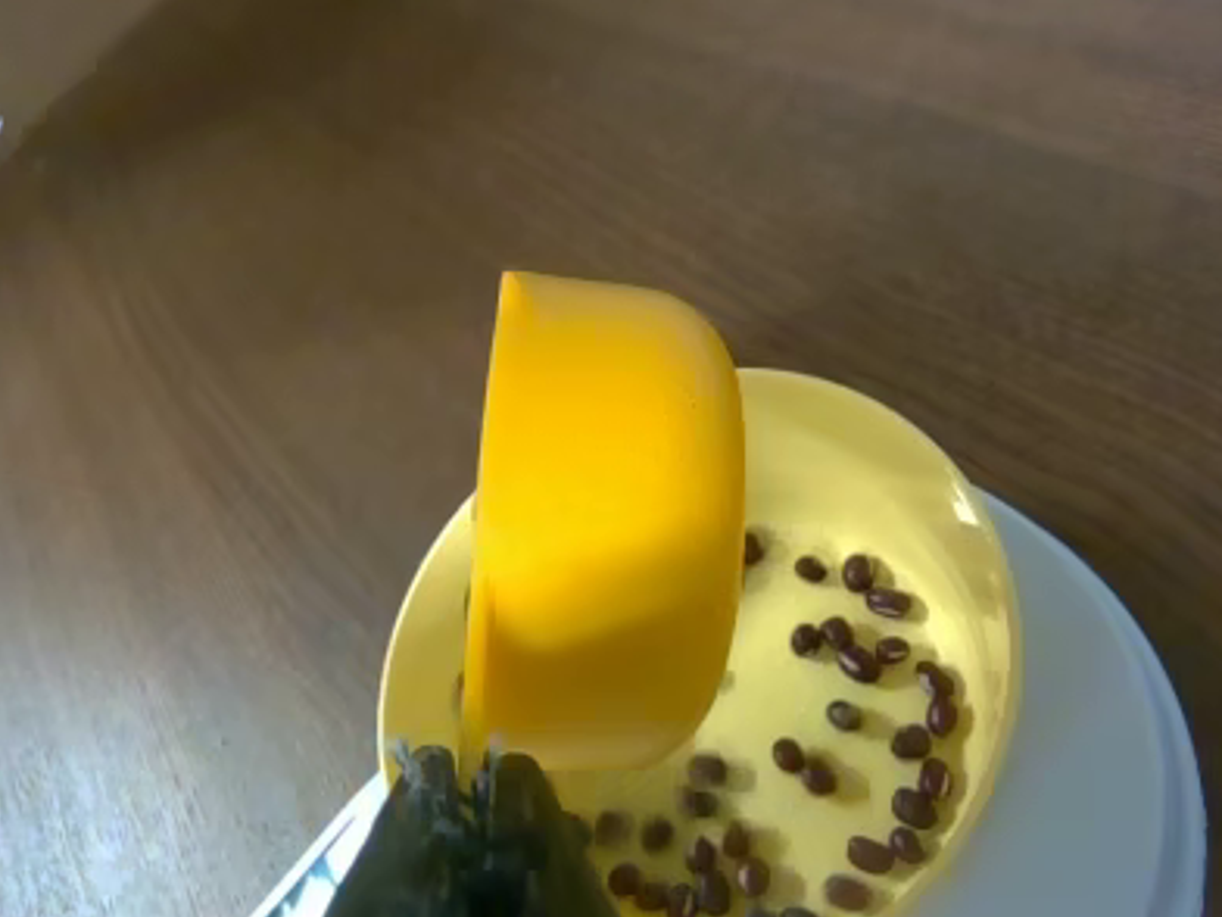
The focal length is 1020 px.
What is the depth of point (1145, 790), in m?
0.17
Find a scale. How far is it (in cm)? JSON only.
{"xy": [1061, 915], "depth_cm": 16.8}
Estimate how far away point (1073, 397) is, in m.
0.26
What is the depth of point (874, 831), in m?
0.18
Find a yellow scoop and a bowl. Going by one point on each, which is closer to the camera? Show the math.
Yellow scoop: at (609, 494), depth ≈ 11.5 cm
Bowl: at (858, 491), depth ≈ 20.4 cm
Compare the depths: 11.5 < 20.4
Closer to the camera: yellow scoop
